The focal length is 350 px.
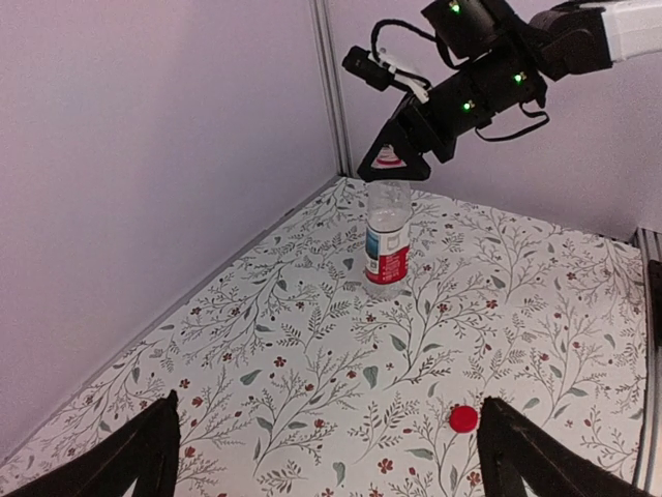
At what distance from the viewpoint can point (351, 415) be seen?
14.92 inches

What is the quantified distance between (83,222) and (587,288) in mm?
777

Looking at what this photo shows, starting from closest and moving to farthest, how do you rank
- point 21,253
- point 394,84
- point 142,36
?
point 394,84 → point 21,253 → point 142,36

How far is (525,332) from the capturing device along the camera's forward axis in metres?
0.423

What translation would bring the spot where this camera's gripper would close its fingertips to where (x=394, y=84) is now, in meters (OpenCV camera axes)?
(0.066, -0.210, 0.229)

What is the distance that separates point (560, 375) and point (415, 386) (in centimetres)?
19.1

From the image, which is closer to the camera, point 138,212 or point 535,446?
point 535,446

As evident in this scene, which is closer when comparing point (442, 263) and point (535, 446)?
point (535, 446)

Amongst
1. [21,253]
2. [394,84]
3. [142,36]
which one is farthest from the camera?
[142,36]

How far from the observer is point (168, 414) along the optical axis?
87mm

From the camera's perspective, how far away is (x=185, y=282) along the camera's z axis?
2.005 ft

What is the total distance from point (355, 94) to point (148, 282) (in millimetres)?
610

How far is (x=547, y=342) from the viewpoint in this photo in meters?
0.402

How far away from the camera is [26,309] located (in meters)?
0.373

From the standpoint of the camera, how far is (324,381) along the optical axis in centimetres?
42.4

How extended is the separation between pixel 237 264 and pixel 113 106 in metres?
0.358

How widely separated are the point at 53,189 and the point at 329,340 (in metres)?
0.444

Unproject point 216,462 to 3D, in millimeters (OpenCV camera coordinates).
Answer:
(-130, 256, 346)

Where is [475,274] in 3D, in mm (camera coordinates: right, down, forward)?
(236, 50, 531)

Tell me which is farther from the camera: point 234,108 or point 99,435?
point 234,108

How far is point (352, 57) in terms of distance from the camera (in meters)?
0.313

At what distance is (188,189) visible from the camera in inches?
22.58

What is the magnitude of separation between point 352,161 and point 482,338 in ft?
1.978

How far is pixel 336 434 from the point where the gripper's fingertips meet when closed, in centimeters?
31.5

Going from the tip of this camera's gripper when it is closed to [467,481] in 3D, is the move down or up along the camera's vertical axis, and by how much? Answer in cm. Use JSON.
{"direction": "down", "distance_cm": 19.4}

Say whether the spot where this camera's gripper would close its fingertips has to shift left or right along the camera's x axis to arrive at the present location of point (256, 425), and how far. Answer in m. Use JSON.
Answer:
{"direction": "left", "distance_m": 0.087}

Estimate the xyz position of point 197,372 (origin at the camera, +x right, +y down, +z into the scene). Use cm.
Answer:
(-18.6, 18.3, 45.9)
